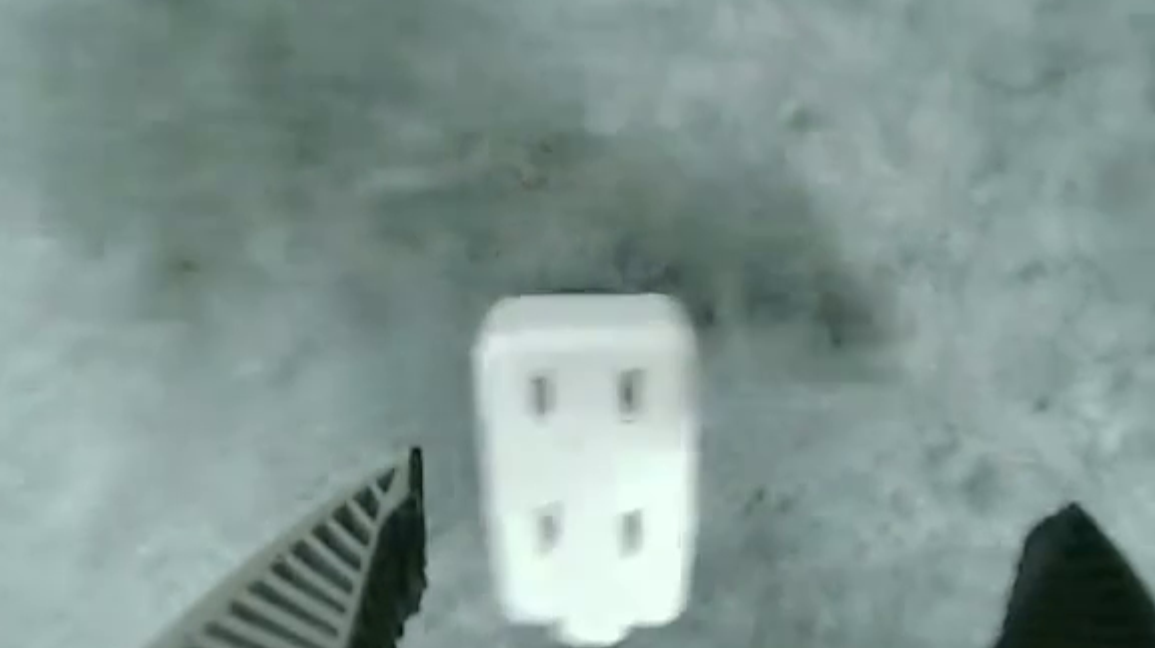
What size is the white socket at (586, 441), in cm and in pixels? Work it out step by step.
Real size ≈ 5.5 cm
Opposite edges: (586, 295), (586, 647)
Apparent size = 647 - 295 = 352 px
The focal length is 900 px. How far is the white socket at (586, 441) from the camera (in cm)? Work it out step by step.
Depth = focal length * real size / apparent size = 900 * 5.5 / 352 = 14.1 cm
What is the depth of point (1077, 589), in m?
0.093
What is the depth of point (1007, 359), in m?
0.141
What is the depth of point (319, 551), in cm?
10.2
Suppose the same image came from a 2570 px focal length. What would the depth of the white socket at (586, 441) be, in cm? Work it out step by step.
Depth = focal length * real size / apparent size = 2570 * 5.5 / 352 = 40.2 cm
